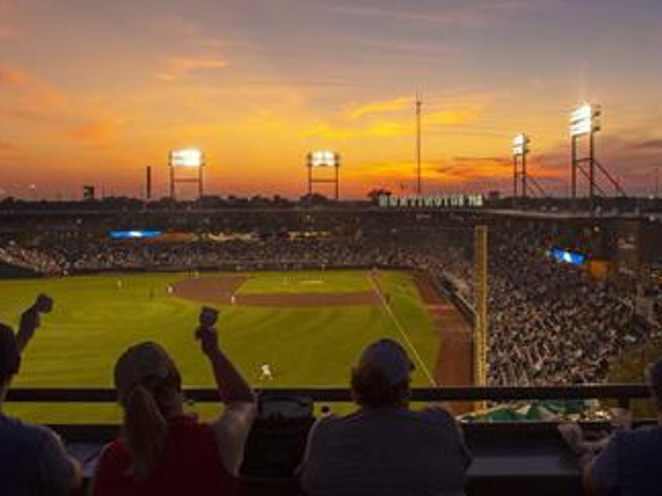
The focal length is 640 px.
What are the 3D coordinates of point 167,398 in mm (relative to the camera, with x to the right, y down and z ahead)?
(-542, 493, 2148)

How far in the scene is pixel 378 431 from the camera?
6.76 feet

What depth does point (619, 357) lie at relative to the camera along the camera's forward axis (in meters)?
22.0

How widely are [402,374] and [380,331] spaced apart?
29.6 meters

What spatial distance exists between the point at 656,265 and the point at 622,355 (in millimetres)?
26958

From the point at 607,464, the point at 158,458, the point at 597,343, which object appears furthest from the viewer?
the point at 597,343

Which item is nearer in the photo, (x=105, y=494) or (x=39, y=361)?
(x=105, y=494)

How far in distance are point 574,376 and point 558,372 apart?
28.8 inches

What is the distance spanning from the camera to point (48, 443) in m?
2.11

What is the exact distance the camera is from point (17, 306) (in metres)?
39.4

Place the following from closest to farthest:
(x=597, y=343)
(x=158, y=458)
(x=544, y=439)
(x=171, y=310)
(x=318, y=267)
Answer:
(x=158, y=458)
(x=544, y=439)
(x=597, y=343)
(x=171, y=310)
(x=318, y=267)

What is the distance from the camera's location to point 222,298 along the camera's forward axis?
4257 centimetres

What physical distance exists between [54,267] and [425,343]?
4130 centimetres

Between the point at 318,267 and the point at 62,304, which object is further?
the point at 318,267

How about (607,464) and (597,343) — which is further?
(597,343)

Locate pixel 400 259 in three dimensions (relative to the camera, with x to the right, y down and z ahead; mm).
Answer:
(6694, 1007, 62586)

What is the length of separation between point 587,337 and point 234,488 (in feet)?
89.8

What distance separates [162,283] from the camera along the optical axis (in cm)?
4955

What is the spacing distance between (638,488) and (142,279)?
53.1 metres

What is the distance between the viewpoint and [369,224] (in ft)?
255

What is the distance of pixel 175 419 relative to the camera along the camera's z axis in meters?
2.01

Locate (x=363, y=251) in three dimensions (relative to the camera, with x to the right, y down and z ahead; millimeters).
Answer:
(3340, 232, 66748)

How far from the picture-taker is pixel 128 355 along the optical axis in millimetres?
2181
